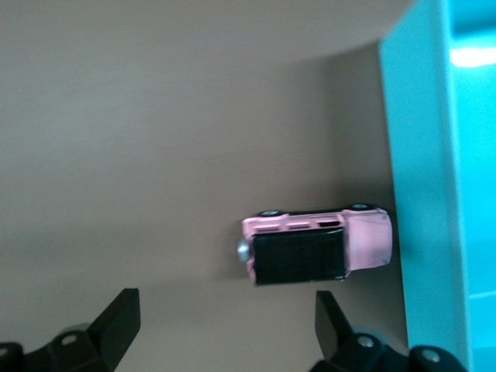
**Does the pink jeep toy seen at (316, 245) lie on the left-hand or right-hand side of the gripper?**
Right.

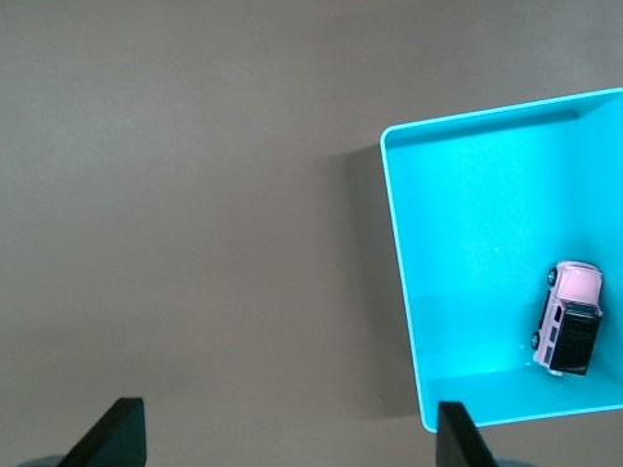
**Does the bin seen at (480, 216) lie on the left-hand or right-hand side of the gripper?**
Right.

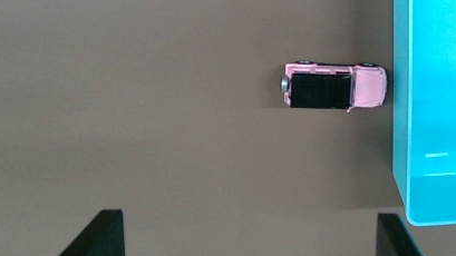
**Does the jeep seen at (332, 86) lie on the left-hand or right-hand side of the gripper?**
Right.

